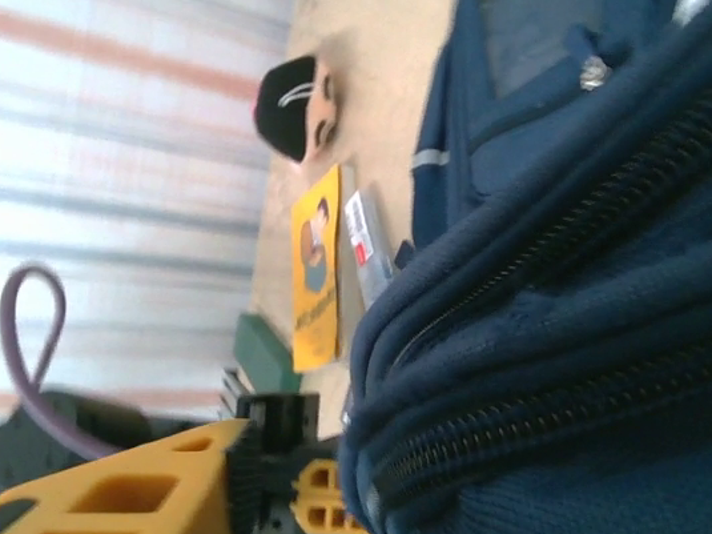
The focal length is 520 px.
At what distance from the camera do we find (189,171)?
803 millimetres

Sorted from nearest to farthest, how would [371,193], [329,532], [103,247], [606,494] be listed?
[606,494] < [329,532] < [371,193] < [103,247]

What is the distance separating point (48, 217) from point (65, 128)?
0.419ft

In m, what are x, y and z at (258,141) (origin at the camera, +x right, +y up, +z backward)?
(-0.157, 0.203, -0.839)

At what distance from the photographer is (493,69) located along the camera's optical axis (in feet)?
1.023

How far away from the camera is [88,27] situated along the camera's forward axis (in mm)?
709

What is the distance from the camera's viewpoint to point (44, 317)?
30.17 inches

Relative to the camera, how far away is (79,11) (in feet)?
2.298

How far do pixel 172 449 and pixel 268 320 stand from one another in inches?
27.02

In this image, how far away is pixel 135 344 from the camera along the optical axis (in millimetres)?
821

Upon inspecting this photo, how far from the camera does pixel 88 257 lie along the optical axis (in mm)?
767

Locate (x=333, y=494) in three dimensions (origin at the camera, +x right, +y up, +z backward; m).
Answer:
(-0.012, -0.122, -0.281)

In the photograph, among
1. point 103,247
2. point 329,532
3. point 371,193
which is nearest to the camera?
point 329,532

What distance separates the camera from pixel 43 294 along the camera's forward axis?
759mm

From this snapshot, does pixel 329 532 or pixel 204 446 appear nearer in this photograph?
pixel 204 446

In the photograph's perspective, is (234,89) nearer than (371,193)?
No

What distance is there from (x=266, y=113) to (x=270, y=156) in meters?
0.275

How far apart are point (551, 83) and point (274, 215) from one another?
1.795ft

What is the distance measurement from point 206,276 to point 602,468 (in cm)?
83.2

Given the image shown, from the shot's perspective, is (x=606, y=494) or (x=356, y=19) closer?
(x=606, y=494)

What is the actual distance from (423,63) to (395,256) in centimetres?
17.6

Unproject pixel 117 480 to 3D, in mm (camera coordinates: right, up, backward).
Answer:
(-33, -30, -73)

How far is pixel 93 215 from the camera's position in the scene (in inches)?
29.89
